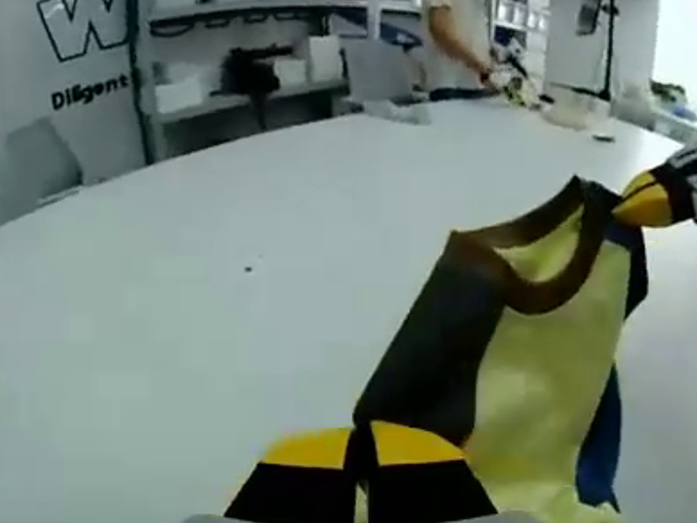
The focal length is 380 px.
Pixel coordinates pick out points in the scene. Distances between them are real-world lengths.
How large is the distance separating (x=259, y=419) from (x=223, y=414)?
0.03 m

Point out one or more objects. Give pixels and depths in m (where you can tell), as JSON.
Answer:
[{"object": "white table", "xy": [173, 310], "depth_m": 0.418}, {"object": "yellow garment", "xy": [541, 345]}]

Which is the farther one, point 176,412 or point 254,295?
point 254,295

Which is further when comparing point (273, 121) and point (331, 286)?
point (273, 121)

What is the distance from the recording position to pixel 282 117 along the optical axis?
2.70 meters

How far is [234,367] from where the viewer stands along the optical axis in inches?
13.71

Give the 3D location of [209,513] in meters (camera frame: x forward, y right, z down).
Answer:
(0.224, -0.104, 0.186)

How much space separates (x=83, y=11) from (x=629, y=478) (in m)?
2.84

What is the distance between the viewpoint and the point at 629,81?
8.358ft

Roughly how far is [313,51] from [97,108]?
1.45 m

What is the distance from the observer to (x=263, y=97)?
6.614 feet

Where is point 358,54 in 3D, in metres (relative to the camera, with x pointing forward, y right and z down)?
(2.217, 0.056, -1.336)

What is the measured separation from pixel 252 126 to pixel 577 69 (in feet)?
13.98

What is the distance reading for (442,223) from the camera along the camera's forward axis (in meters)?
0.57

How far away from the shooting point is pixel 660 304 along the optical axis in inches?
15.14

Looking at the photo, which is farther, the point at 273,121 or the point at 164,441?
the point at 273,121

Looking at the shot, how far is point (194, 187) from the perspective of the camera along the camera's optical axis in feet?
2.38

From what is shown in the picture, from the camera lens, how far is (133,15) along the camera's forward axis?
1726 millimetres
